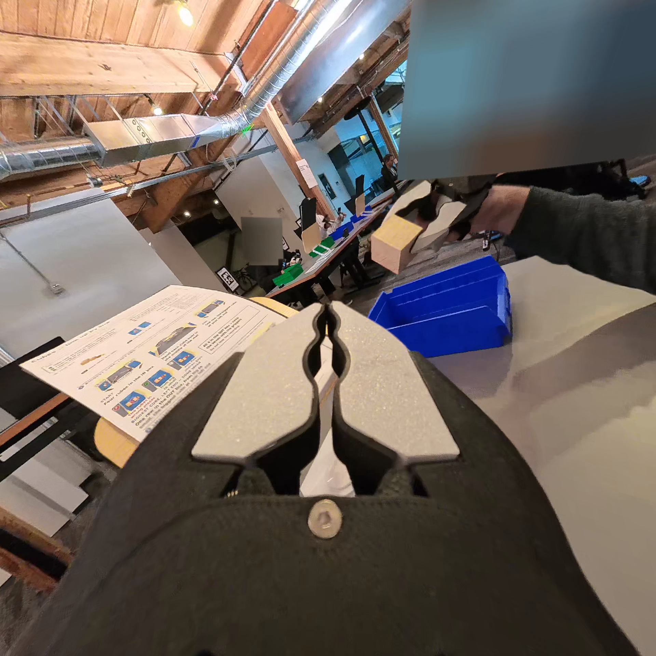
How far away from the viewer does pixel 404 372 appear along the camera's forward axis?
0.09m

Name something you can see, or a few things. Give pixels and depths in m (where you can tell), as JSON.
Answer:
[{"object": "blue plastic bin", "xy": [458, 312]}, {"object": "grey table", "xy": [568, 390], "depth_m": 0.383}]

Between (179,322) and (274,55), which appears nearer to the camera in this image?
(179,322)

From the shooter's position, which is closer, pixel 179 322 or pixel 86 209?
pixel 179 322

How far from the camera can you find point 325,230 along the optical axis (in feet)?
11.46

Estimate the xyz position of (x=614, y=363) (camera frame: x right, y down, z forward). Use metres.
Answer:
(0.395, 0.048, 0.379)

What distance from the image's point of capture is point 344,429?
0.07 metres

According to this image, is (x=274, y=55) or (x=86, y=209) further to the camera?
(x=86, y=209)

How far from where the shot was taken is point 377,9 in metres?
3.07

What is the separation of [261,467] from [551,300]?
2.183 ft

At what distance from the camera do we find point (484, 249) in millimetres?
2569

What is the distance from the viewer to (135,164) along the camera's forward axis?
4217 millimetres

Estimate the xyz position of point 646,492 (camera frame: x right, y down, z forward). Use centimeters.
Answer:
(30.7, 15.9, 26.5)

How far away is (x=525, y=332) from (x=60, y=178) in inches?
202.81

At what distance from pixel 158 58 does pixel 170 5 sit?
1.637ft

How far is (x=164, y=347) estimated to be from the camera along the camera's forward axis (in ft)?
1.43

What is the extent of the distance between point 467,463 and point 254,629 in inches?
1.93

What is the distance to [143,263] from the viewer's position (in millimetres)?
4221
